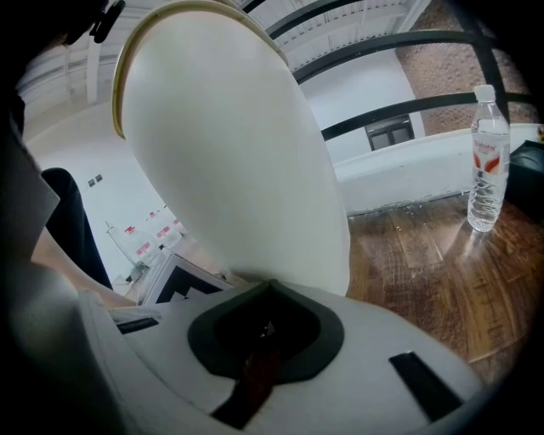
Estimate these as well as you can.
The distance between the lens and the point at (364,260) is 21.6 cm.
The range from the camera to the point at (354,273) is 20.9 cm.
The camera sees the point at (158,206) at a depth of 161.9 cm.
